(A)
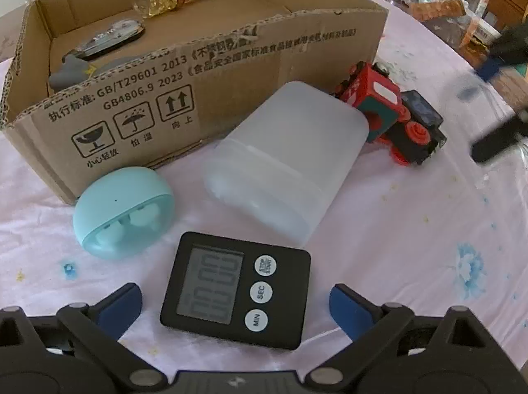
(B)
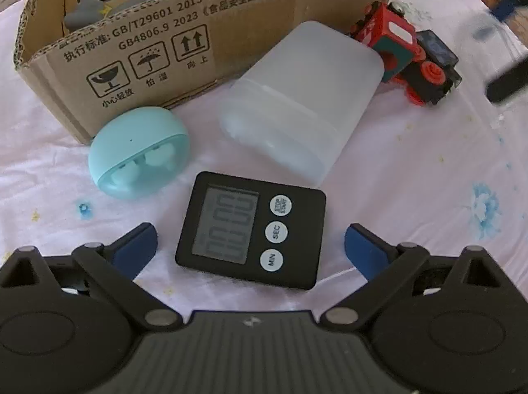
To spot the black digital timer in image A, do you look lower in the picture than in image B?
yes
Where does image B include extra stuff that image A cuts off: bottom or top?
bottom
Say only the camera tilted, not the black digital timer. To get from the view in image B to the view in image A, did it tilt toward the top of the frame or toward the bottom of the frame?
toward the top of the frame
